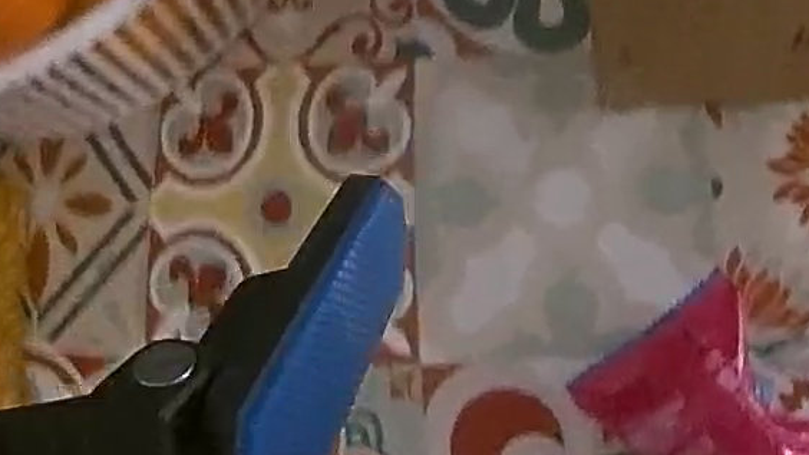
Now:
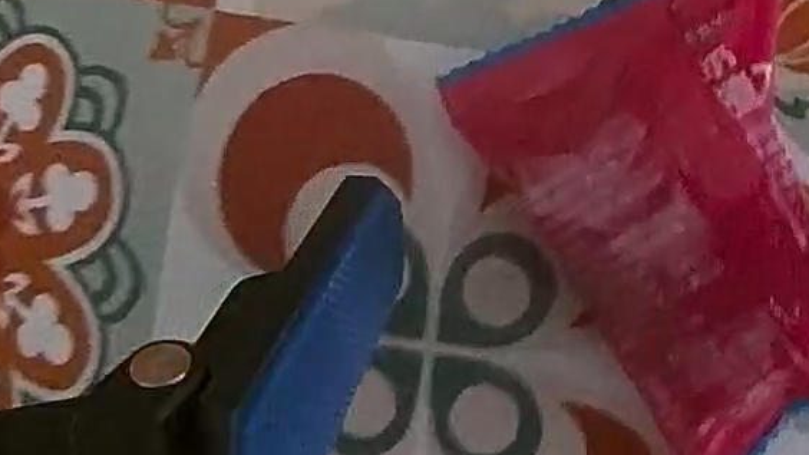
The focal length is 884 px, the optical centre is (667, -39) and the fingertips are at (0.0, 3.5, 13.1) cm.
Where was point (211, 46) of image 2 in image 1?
[424, 386]
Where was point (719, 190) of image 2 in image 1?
[727, 424]
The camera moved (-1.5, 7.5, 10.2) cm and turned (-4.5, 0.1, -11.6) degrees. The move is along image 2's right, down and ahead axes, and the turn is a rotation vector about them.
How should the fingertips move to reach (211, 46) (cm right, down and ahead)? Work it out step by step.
In image 1: (424, 386)
Lens distortion: too large to triangulate
Depth by eye: about 13.7 cm
Right of the camera: about -7.8 cm
Down from the camera: about 1.5 cm
From the fingertips = (right, down, depth) - fingertips = (-7.8, 1.5, 13.7) - (0.0, 3.5, 13.1) = (-7.8, -2.0, 0.6) cm
Would the fingertips close on that exact spot? no
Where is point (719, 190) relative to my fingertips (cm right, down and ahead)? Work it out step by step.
In image 1: (727, 424)
Lens distortion: too large to triangulate
Depth by eye: about 11.3 cm
Right of the camera = (x - centre x) * depth / focal length = (719 - 667) * 11.3 / 884 = 0.7 cm
Down from the camera = (y - centre y) * depth / focal length = (190 - (-39)) * 11.3 / 884 = 2.9 cm
From the fingertips = (right, down, depth) - fingertips = (0.7, 2.9, 11.3) - (0.0, 3.5, 13.1) = (0.7, -0.6, -1.8) cm
Would the fingertips close on that exact spot? yes
